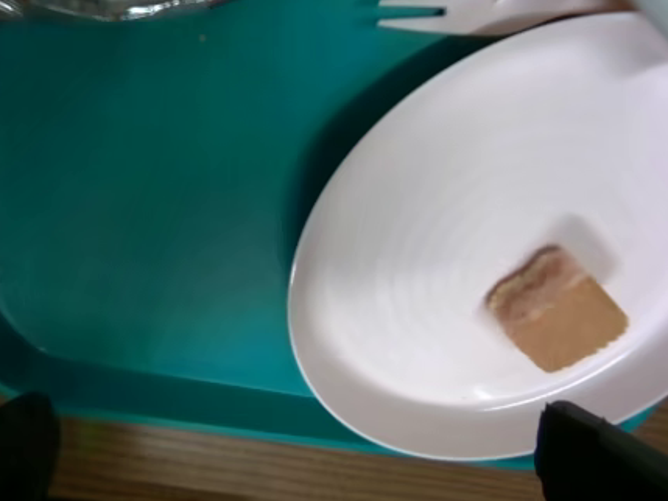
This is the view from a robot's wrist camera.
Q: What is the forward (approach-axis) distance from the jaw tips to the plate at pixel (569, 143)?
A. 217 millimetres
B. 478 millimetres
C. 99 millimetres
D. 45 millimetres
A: C.
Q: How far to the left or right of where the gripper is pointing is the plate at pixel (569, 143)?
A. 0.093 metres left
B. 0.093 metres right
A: B.
